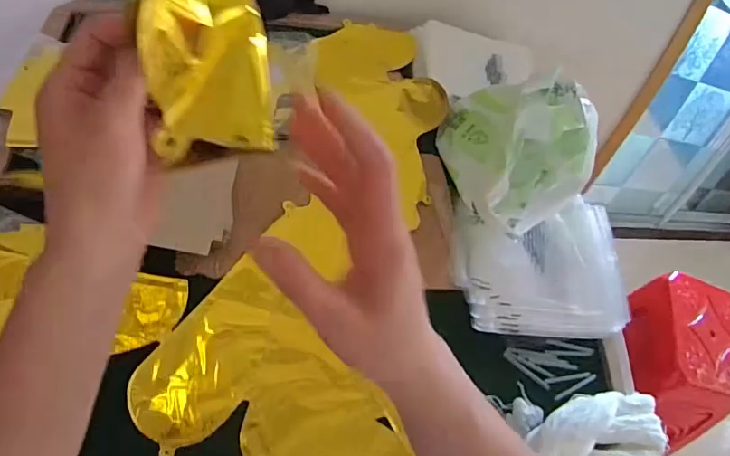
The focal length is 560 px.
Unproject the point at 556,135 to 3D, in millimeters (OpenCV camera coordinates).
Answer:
(317, -144, 858)

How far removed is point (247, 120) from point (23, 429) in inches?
7.81

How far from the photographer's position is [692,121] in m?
1.77

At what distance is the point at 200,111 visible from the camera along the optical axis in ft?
0.78

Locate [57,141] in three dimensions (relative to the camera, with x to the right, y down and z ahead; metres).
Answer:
(-0.132, -0.038, 0.212)

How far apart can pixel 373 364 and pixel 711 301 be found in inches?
52.83

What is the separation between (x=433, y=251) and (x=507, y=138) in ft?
0.62

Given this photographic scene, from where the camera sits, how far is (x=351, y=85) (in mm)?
897

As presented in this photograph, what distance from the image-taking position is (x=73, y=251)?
0.22 metres

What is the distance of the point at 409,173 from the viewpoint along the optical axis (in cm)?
84.5

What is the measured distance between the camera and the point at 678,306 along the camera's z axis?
1155 mm

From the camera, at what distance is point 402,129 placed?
2.870 ft

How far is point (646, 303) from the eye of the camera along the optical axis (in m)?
1.20

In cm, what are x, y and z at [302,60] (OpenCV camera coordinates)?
(-10.1, -28.6, 92.0)

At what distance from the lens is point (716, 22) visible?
1.45 metres
